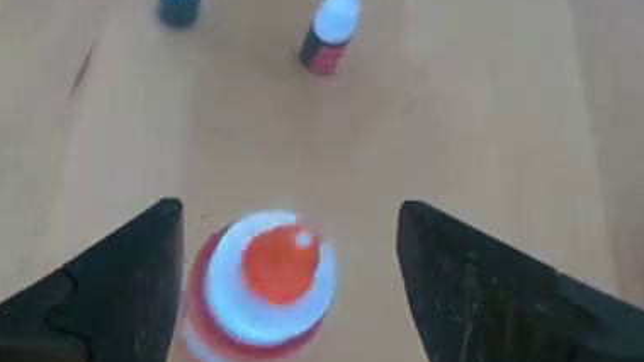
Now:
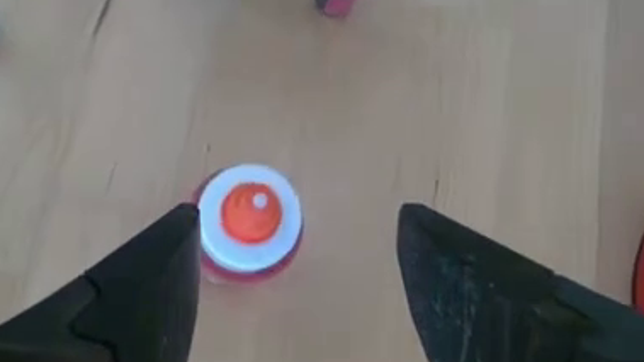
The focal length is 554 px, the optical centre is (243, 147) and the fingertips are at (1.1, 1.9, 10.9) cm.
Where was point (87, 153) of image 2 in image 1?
[65, 224]
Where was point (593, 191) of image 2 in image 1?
[603, 230]
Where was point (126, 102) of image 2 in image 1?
[107, 167]
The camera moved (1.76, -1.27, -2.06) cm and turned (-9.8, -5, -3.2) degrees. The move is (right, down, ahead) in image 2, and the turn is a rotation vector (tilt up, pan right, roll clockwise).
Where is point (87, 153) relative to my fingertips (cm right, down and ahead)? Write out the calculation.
In image 1: (65, 224)
Lens distortion: small
Corrected for the turn = (65, 224) rotated by (9.8, 5, 3.2) degrees = (117, 120)
Parallax in y = 120 − 153 = -33 px
Pixels from centre = 120 − 147 = -27 px
Depth = (focal length × move down − pixels from centre × move ahead) ÷ parallax = (554 × (-1.27) − (-27) × (-2.06)) ÷ (-33) = (-703.58 − 55.62) ÷ (-33) = -759.2 ÷ (-33) = 23.0 cm
Right of the camera = (x − centre x) × depth ÷ focal length = (87 − 243) × 23.0 ÷ 554 = -6.5 cm
Down from the camera = (y − centre y) × depth ÷ focal length = (153 − 147) × 23.0 ÷ 554 = 0.2 cm
Offset = (right, down, depth) − fingertips = (-6.5, 0.2, 23.0) − (1.1, 1.9, 10.9) = (-7.6, -1.7, 12.1) cm
Between the fingers? no
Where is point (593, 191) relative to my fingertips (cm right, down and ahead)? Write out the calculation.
In image 1: (603, 230)
Lens distortion: small
Corrected for the turn = (603, 230) rotated by (9.8, 5, 3.2) degrees = (667, 159)
Parallax in x = 667 − 593 = 74 px
Pixels from centre = 667 − 243 = 424 px
Depth = (focal length × move right − pixels from centre × move ahead) ÷ parallax = (554 × 1.76 − 424 × (-2.06)) ÷ 74 = (975.04 − (-873.44)) ÷ 74 = 1848.48 ÷ 74 = 25.0 cm
Right of the camera ≈ 16.0 cm
Down from the camera ≈ 2.0 cm
Offset = (right, down, depth) − fingertips = (16.0, 2.0, 25.0) − (1.1, 1.9, 10.9) = (14.9, 0.1, 14.1) cm
Between the fingers? no
